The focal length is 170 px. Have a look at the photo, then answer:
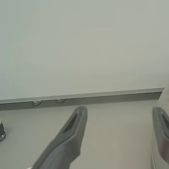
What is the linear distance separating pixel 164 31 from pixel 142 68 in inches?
5.41

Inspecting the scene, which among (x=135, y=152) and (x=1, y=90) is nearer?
(x=135, y=152)

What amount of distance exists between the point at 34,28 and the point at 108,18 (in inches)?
8.98

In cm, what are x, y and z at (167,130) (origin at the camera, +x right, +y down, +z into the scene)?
(4.2, 2.3, 7.6)

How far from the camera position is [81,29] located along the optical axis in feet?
1.711

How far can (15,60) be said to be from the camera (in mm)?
620

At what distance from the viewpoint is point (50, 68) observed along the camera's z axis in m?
0.620

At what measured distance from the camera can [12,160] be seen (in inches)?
23.20

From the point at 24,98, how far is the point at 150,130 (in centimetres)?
52.2

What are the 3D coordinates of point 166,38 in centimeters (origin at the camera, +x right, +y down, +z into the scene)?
(25.9, -14.5, 49.5)

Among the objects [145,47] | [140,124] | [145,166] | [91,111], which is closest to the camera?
[145,166]

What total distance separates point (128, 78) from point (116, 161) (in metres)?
0.295

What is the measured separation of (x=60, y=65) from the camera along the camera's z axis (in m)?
0.608

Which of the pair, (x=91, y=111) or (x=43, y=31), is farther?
(x=91, y=111)

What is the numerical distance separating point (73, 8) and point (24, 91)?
1.264 feet

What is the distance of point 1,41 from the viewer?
0.584m

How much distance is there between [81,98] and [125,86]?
233 mm

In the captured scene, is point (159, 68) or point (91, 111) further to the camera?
point (91, 111)

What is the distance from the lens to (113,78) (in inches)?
24.00

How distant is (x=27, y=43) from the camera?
0.576 m

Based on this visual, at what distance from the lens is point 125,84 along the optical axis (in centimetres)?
61.9

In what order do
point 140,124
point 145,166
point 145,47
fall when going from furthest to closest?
point 140,124 > point 145,47 > point 145,166

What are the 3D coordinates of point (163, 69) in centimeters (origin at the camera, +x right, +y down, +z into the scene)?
(28.2, -5.5, 55.7)
